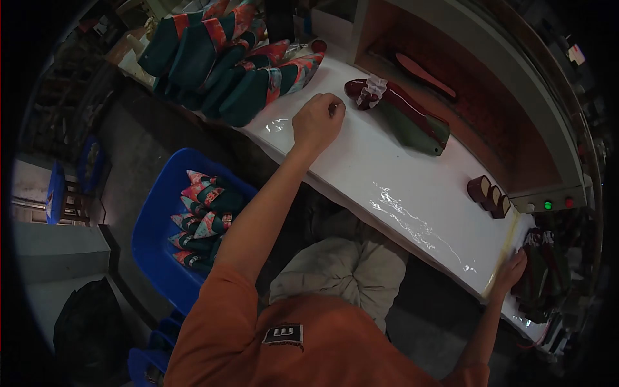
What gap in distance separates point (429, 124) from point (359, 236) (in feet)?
1.12

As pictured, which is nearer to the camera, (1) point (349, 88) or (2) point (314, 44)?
(1) point (349, 88)

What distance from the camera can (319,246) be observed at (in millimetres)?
590

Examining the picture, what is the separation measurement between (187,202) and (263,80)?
68.8cm

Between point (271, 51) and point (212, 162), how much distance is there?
0.52m

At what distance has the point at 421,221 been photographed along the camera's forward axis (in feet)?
1.20

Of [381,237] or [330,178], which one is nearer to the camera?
[330,178]

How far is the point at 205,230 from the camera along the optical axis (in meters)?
0.64

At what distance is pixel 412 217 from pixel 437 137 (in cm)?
17.6

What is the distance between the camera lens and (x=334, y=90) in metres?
0.39

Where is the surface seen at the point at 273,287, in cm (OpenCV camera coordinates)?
(-12.1, 24.1, 50.8)

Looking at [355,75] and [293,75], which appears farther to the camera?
[355,75]

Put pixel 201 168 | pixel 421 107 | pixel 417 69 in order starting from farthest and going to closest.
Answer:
1. pixel 201 168
2. pixel 417 69
3. pixel 421 107

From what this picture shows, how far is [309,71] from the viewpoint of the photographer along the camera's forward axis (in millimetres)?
358

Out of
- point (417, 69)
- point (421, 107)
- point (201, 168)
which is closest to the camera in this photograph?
point (421, 107)

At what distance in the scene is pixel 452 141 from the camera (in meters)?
0.38

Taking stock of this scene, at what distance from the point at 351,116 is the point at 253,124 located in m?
0.21

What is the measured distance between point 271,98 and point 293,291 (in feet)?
1.46

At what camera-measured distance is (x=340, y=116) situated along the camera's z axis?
33.9 centimetres

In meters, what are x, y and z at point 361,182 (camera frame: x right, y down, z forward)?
(0.086, -0.035, 0.374)

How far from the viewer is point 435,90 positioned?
380 mm

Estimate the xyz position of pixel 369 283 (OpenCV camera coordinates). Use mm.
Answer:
(133, 206, 456)

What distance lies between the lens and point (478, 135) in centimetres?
37.4
